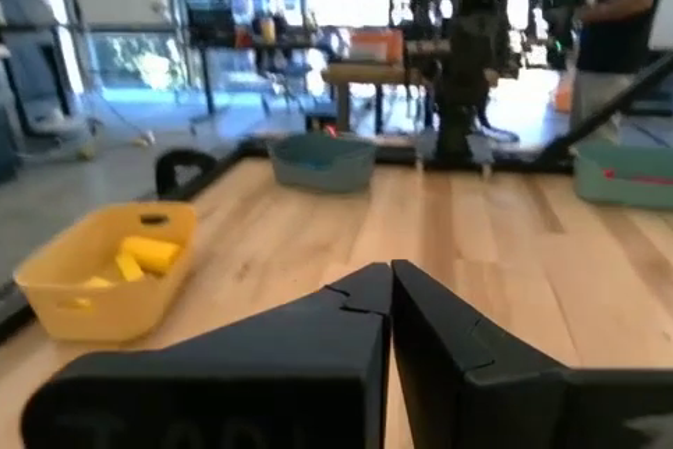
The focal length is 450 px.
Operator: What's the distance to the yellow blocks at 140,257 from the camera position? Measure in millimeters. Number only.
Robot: 438
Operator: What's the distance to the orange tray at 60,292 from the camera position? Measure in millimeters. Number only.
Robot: 335
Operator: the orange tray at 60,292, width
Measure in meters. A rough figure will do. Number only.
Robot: 0.16
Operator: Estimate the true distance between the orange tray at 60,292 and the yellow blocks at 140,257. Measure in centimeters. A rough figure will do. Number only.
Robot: 10
